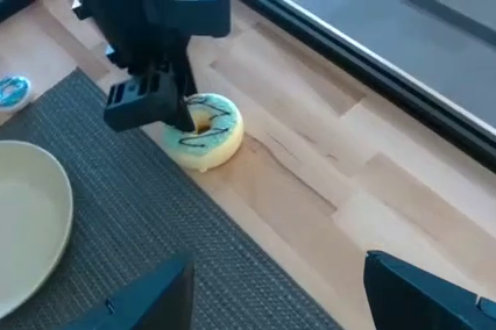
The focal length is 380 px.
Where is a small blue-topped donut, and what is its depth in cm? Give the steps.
Location: (200, 149)
Edge pixels: (183, 166), (228, 100)
Size in the image = sqrt((228 - 183)^2 + (166 - 100)^2) = 80 px
Physical size: about 8.1 cm
Distance = focal length * physical size / size in the image = 380 * 8.1 / 80 = 38.5 cm
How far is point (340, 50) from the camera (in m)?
0.41
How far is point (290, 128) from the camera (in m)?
0.40
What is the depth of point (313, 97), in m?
0.41
